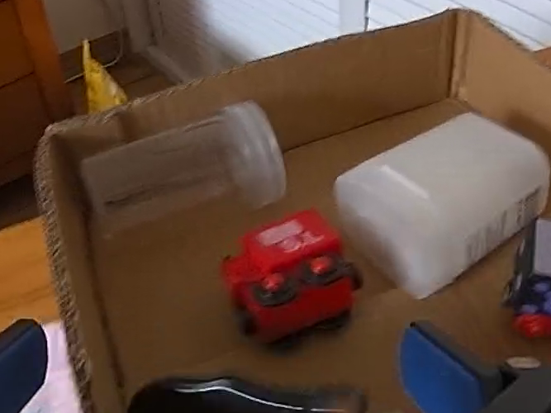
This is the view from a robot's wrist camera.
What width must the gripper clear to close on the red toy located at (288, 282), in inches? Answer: It's about 1.9 in across.
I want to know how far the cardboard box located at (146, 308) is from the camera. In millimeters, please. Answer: Estimated at 274 mm.
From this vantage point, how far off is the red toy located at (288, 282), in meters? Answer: It's 0.236 m away.
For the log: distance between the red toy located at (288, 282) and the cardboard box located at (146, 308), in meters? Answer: Roughly 0.073 m in a straight line.
